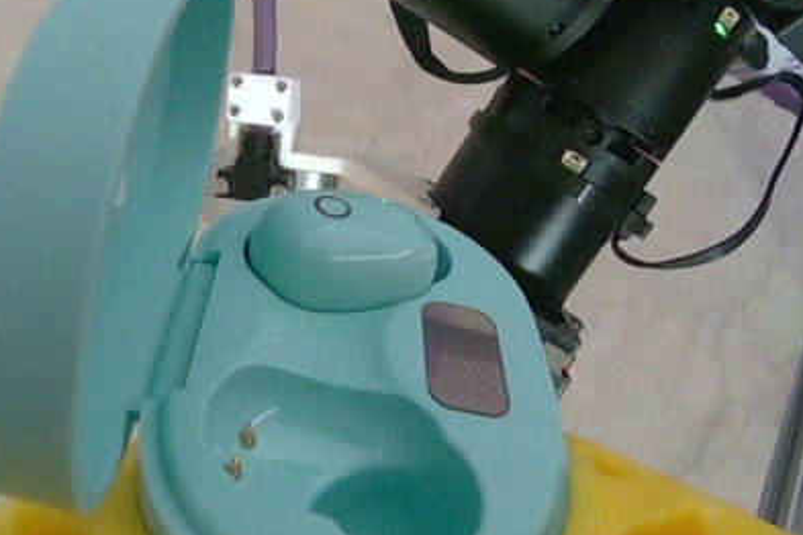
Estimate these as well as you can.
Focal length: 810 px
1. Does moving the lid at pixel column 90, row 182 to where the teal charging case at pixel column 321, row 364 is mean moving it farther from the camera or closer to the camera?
farther
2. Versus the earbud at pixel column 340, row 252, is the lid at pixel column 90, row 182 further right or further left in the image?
left
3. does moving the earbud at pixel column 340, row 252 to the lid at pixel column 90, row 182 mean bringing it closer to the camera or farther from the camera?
closer
